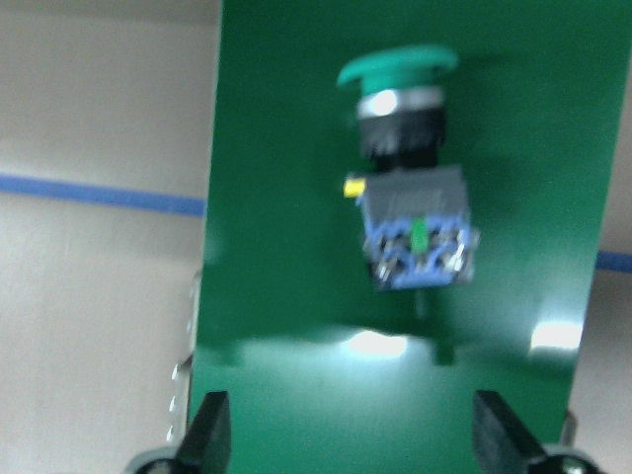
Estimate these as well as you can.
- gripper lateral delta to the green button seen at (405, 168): right by 0.7 in
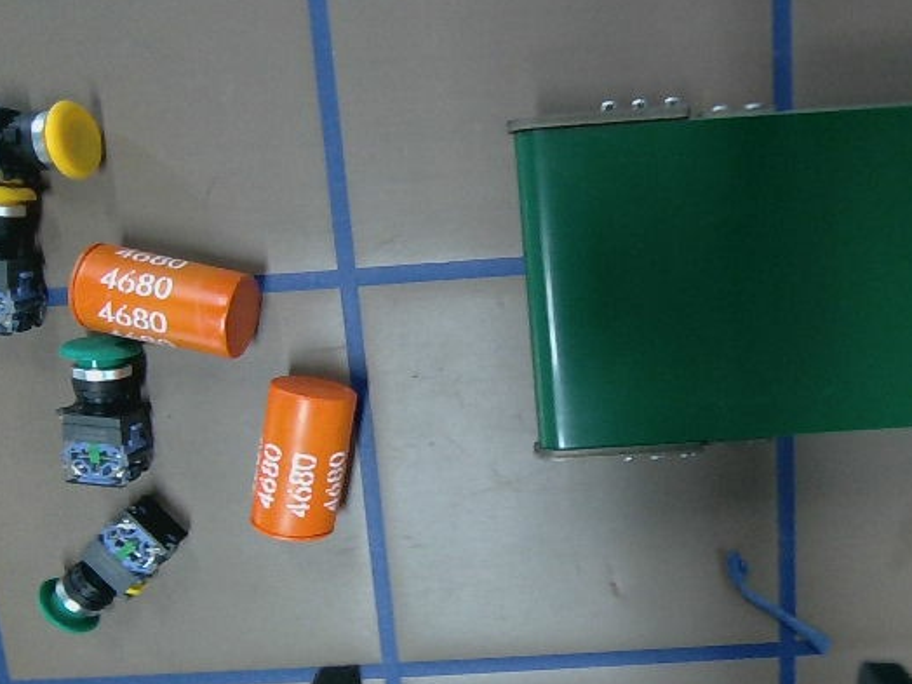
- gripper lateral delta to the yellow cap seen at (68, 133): left by 10.1 in
